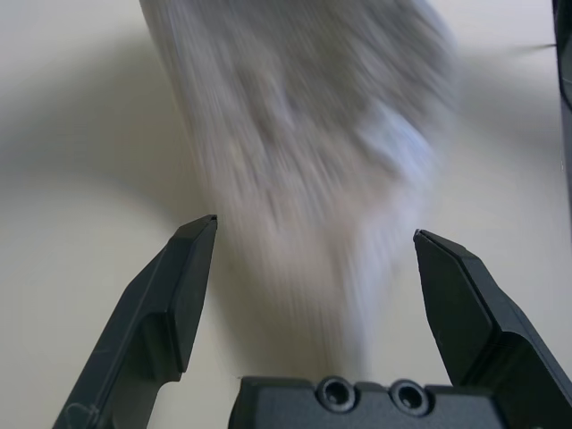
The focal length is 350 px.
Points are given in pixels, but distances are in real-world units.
line length pixel (285, 411) to pixel (176, 125)	10.9 in.
far object pixel (105, 384) vs pixel (176, 125)	Pixel (176, 125).
pixel (164, 296) camera range	3.2 in.
estimated depth of pixel (285, 411)	2.2 in.
Distance (pixel (105, 384), pixel (164, 296))	0.9 in.
